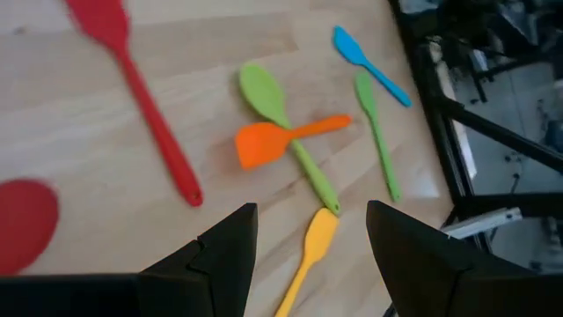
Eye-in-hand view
Query: From the tips of the fingers, how far forward along the approach axis is the red spoon seen at (x=28, y=198)?
Result: 2.3 inches
Query: From the tips of the fingers, how far forward along the approach axis is the red handle seen at (x=180, y=171)?
Result: 4.7 inches
Query: Looking at the gripper, is the red spoon seen at (x=28, y=198) off to its left or its right?
Result: left
Query: Does the red handle seen at (x=180, y=171) lie left or right of the jaws?
Result: left
